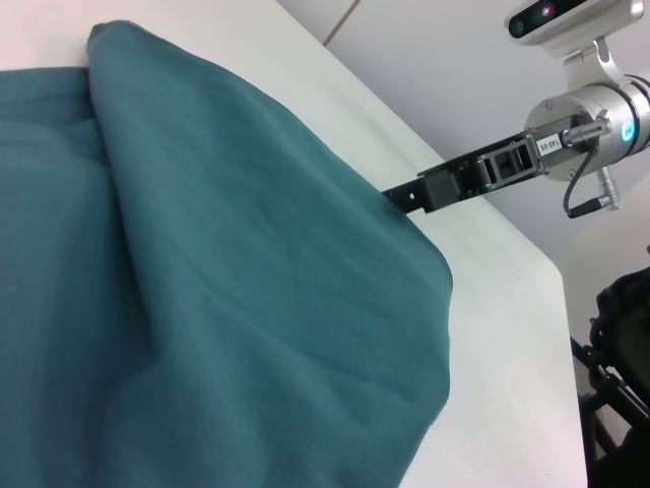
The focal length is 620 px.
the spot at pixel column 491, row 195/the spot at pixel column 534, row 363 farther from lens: The spot at pixel column 491, row 195.
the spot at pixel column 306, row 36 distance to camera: 0.708 meters.
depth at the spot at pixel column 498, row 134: 0.740 meters.
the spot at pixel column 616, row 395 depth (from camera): 1.976 meters.
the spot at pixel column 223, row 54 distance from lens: 0.503 meters.
